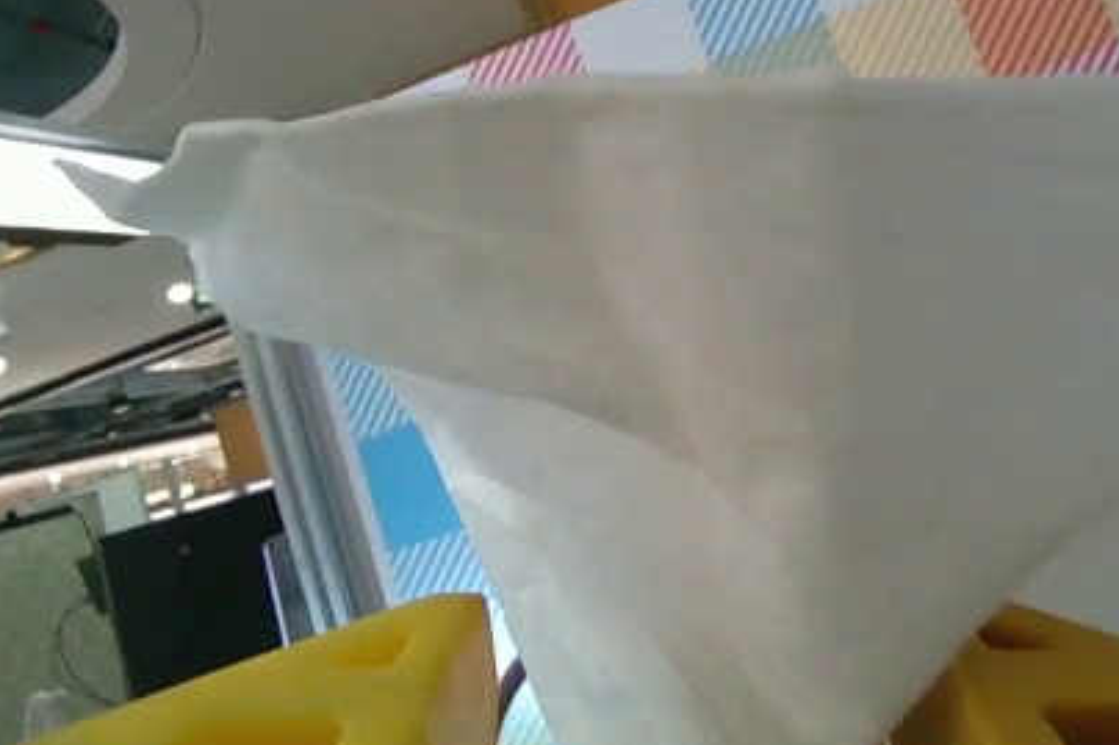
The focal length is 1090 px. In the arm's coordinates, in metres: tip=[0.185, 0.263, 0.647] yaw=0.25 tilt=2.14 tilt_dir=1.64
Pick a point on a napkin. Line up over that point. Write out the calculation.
Napkin: at (848, 372)
Where the gripper would land: (688, 655)
Gap right in the image ≈ 0.018 m
Gap up in the image ≈ -0.015 m, ignoring height (the point only appears above the landing spot because of the viewpoint)
Image right, in the arm's axes = (cos(yaw), sin(yaw)) = (cos(0.25), sin(0.25)) = (0.969, 0.247)
Image up, in the arm's axes = (-sin(yaw), cos(yaw)) = (-0.247, 0.969)
Move = gap right · image right + gap up · image up = 0.018 · (0.969, 0.247) + (-0.015) · (-0.247, 0.969) = (0.021, -0.010) m
New position = tip + move = (0.185, 0.263) + (0.021, -0.010) = (0.206, 0.253) m
Length of the move = √(0.021² + (-0.010)²) = 0.023 m
Already lined up (within 0.02 m)? 0.023 ≥ 0.02, so no
